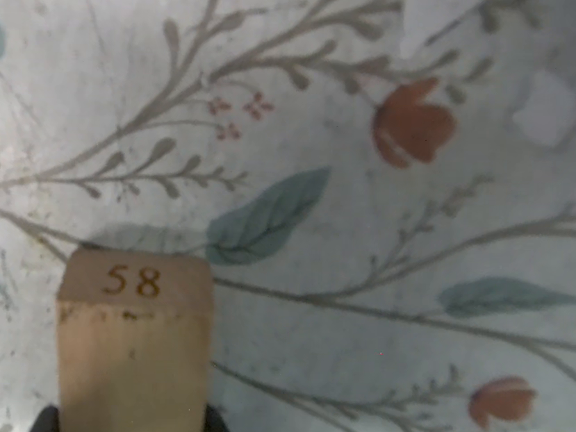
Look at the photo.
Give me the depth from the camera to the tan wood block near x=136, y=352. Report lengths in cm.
7.2
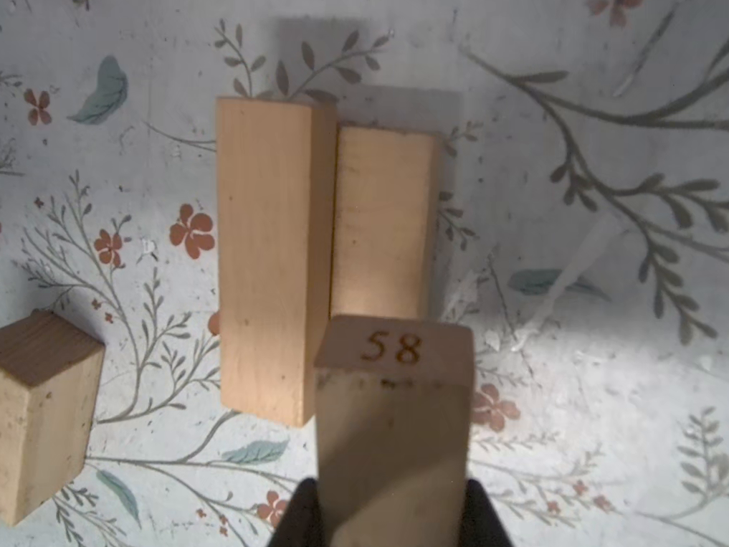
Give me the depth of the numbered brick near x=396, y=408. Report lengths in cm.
7.4
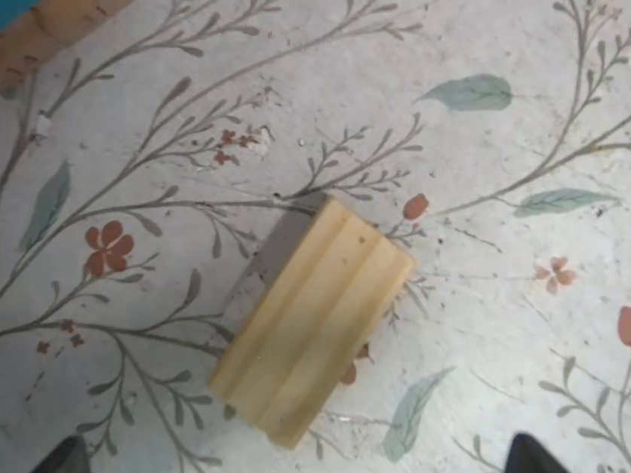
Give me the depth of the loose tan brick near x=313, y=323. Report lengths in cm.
14.1
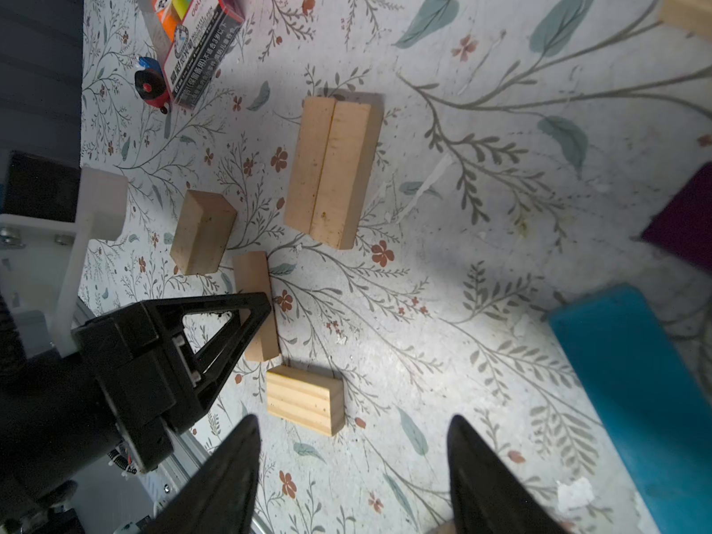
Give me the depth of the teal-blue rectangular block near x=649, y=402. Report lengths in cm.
10.4
